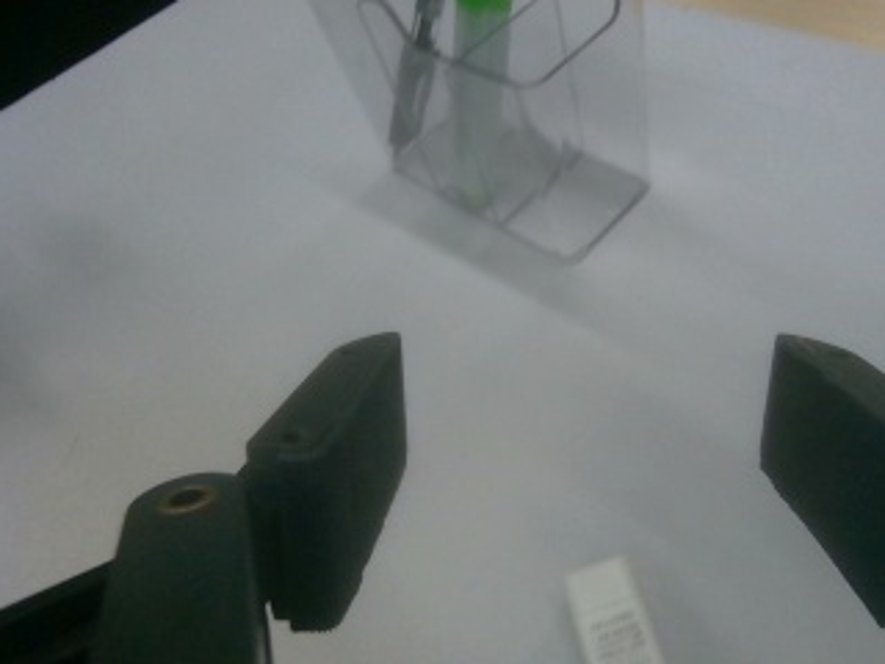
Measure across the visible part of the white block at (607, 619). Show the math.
True size ~ 1.9 cm
Edges: (577, 630), (645, 607)
Size in the image = sqrt((645 - 577)**2 + (630 - 607)**2) = 72 px
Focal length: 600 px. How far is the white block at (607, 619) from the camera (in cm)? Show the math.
Depth = focal length * true size / size in the image = 600 * 1.9 / 72 = 15.8 cm
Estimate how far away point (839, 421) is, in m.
0.08
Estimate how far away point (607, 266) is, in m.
0.25
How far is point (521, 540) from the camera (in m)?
0.19
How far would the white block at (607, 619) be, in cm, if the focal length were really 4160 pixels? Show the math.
Depth = focal length * true size / size in the image = 4160 * 1.9 / 72 = 109.8 cm
